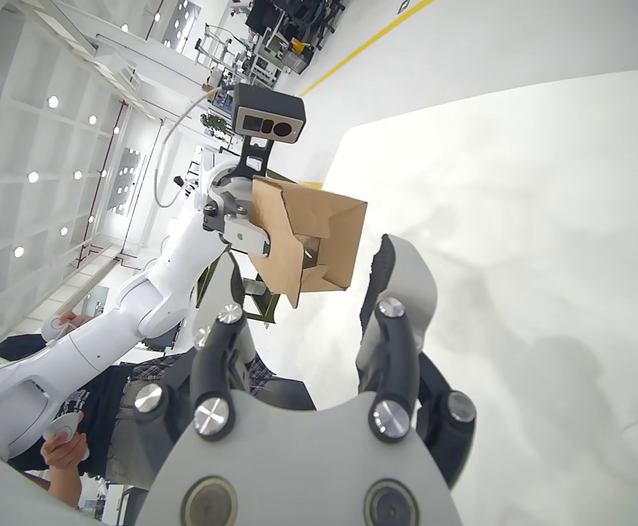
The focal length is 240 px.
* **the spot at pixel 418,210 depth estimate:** 0.372 m
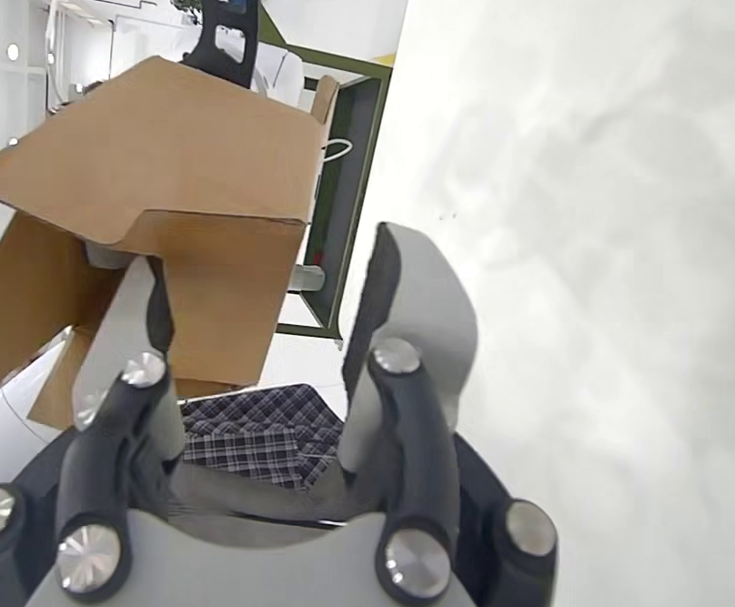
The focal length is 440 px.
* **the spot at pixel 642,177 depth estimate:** 0.274 m
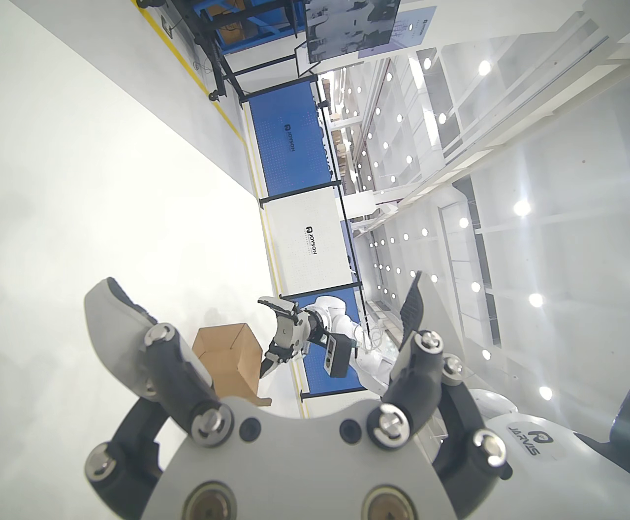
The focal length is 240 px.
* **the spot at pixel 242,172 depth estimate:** 2.848 m
